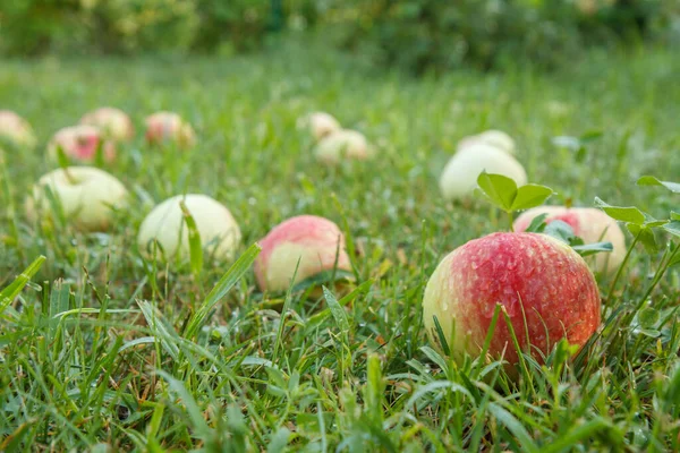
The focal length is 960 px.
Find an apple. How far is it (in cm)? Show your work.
Location: (518, 292)
Opposite edges: (423, 301), (597, 290)
Size in the image = sqrt((597 - 423)^2 + (301 - 290)^2) = 174 px
True size ≈ 7.4 cm
Depth = focal length * true size / size in the image = 960 * 7.4 / 174 = 40.8 cm
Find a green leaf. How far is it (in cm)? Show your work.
Location: (193, 240)
Opposite edges: (183, 199), (200, 275)
Size in the image = sqrt((200 - 183)^2 + (275 - 199)^2) = 78 px
True size ≈ 4.1 cm
Depth = focal length * true size / size in the image = 960 * 4.1 / 78 = 50.5 cm
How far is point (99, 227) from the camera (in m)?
0.631
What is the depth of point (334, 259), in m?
0.512
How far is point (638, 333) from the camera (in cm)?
43.9
